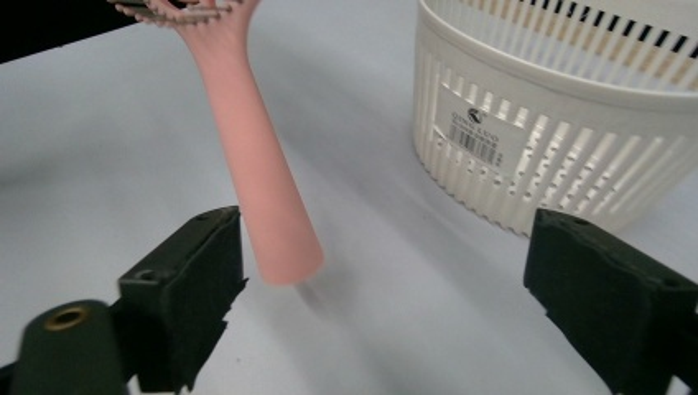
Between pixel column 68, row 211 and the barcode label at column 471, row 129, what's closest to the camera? I'd say the barcode label at column 471, row 129.
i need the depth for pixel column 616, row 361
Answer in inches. About 2.8 in from the camera.
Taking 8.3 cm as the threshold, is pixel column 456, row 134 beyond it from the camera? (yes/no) yes
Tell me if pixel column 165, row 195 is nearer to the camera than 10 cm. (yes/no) no
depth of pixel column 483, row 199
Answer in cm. Maybe 19.7 cm.
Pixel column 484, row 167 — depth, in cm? The depth is 17.9 cm.
